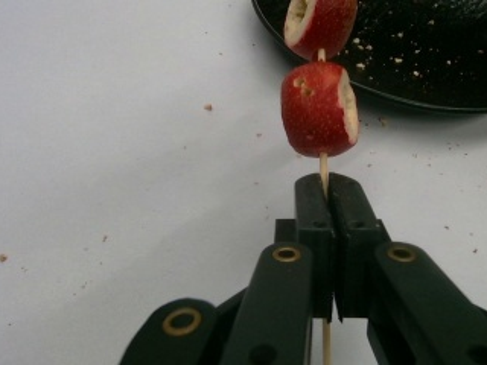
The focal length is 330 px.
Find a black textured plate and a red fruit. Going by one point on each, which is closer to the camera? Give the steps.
Black textured plate: at (451, 57), depth ~ 21.8 cm
Red fruit: at (318, 98), depth ~ 9.0 cm
Compare the depths: 9.0 < 21.8
Closer to the camera: red fruit
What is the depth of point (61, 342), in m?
0.110
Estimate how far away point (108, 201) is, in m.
0.140
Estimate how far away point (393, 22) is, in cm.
23.5
